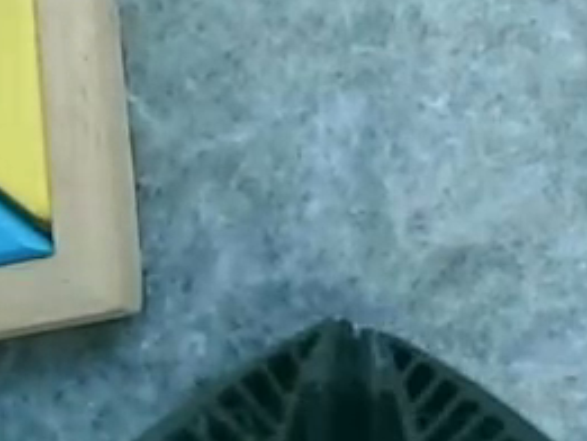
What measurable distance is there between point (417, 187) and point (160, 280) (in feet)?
0.13

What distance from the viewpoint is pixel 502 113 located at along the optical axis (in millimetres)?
146

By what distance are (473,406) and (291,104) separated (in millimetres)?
60

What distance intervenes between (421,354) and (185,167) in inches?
2.10

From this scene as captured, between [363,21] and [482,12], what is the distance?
0.02 metres

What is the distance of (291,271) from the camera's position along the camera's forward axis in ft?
0.49

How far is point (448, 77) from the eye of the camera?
14.9cm

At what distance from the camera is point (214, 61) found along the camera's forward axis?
0.16 m

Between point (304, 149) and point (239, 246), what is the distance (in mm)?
17

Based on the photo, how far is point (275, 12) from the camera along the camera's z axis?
15.8 centimetres

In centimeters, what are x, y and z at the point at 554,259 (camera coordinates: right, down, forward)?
(3.7, 0.6, 14.1)

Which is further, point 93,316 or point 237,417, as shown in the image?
point 93,316

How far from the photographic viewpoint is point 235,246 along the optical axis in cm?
15.4

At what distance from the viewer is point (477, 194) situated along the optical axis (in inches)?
5.72

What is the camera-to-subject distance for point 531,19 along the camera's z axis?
0.482 ft

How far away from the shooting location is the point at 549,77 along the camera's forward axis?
0.14m

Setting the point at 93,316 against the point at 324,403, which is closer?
the point at 324,403

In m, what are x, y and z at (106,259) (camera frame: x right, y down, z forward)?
(-0.026, 0.005, 0.149)

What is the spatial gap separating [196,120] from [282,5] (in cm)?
2.2

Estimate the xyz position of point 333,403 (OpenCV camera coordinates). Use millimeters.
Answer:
(5, 22, 121)
